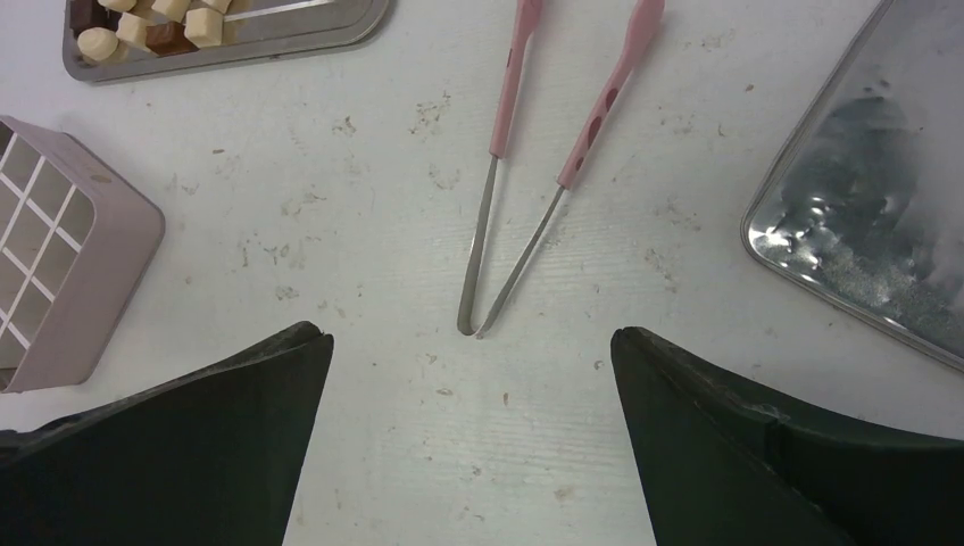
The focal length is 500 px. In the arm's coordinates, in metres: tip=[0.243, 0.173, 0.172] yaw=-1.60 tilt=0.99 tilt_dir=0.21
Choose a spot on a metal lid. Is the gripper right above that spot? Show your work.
Metal lid: at (864, 205)
Where the gripper would land: (562, 321)
Error right in the picture ≈ 0.162 m
Error up in the picture ≈ 0.064 m
Picture right, in the arm's axes = (cos(yaw), sin(yaw)) = (cos(-1.60), sin(-1.60)) = (-0.029, -1.000)
Picture up, in the arm's axes = (-sin(yaw), cos(yaw)) = (1.000, -0.029)
Move = error right × picture right + error up × picture up = 0.162 × (-0.029, -1.000) + 0.064 × (1.000, -0.029) = (0.059, -0.164) m
Target = tip + move = (0.243, 0.173) + (0.059, -0.164) = (0.302, 0.009) m
Distance to move = √(0.059² + (-0.164)²) = 0.174 m
Lined up (within 0.02 m)? 0.174 ≥ 0.02, so no
